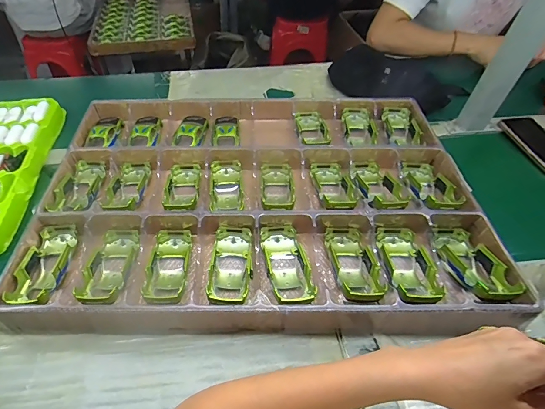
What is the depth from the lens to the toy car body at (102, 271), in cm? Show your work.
Opposite edges: (124, 230), (91, 304)
Actual size across the view ≈ 11.0 cm
Size in pixels = sqrt((124 - 91)^2 + (304 - 230)^2) = 81 px
Focal length ≈ 330 px
Depth = focal length * actual size / size in pixels = 330 * 11.0 / 81 = 44.8 cm
